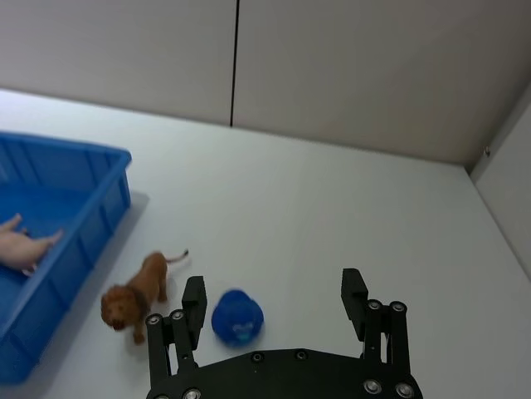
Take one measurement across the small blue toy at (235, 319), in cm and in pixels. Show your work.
Real span ~ 4.6 cm
Opposite edges: (217, 304), (257, 337)
Apparent span = sqrt((257 - 217)**2 + (337 - 304)**2) = 52 px
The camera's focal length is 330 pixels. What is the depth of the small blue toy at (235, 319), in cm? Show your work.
Distance from the camera = focal length * real span / apparent span = 330 * 4.6 / 52 = 29.2 cm
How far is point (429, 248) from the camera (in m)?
0.413
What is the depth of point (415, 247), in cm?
41.3
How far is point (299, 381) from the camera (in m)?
0.103
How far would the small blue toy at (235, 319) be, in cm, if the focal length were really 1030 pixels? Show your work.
Distance from the camera = focal length * real span / apparent span = 1030 * 4.6 / 52 = 91.1 cm
